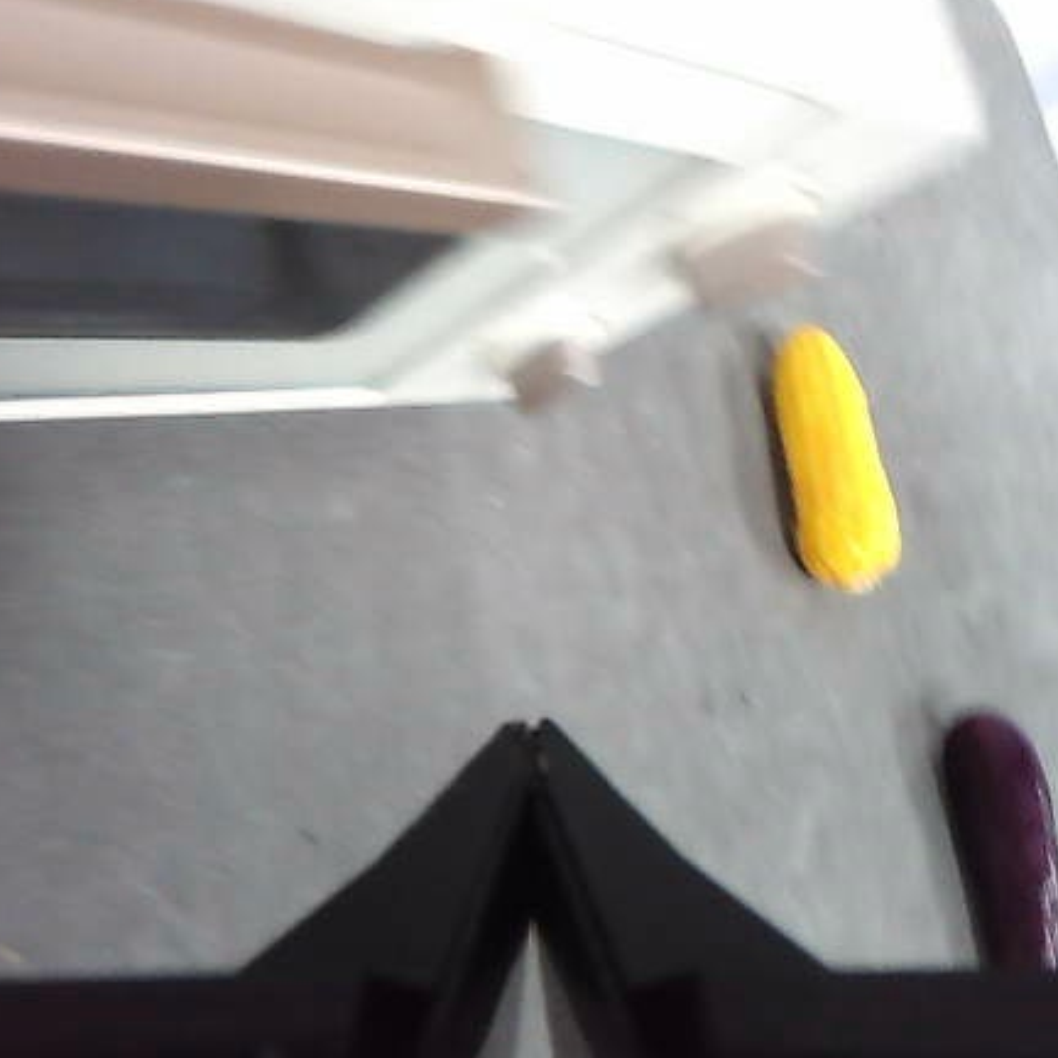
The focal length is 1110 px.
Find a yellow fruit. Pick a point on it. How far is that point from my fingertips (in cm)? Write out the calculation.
Where the fingertips would meet: at (536, 800), depth ~ 12.3 cm
Yellow fruit: at (848, 530), depth ~ 49.9 cm
Forward = object depth - fingertip depth = 49.9 - 12.3 = 37.6 cm
Right of the fingertips ~ 14.3 cm
Down from the fingertips ~ -3.1 cm
Total distance = sqrt(forward**2 + right**2 + down**2) = sqrt(37.6**2 + 14.3**2 + (-3.1)**2) = 40.3 cm
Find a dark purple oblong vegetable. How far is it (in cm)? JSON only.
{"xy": [995, 787], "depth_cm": 52.3}
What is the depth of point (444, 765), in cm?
36.3
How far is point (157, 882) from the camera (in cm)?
29.5
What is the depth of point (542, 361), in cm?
32.6
